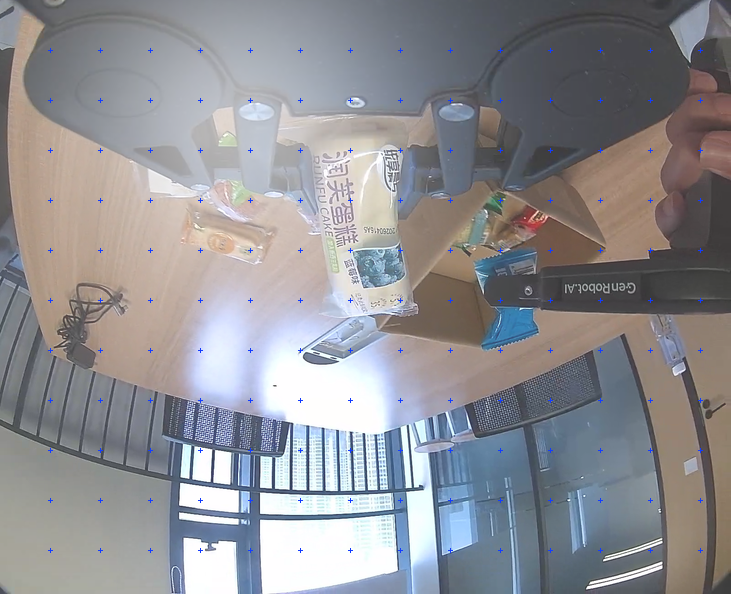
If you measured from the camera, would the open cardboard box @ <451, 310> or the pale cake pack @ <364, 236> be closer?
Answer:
The pale cake pack
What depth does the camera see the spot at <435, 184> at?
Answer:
9.8 cm
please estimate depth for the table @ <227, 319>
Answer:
52.2 cm
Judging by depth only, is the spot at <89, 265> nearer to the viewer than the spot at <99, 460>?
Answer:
Yep
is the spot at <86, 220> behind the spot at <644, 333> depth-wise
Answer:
Nope
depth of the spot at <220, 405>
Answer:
90.1 cm
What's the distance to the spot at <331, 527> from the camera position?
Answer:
190.8 cm
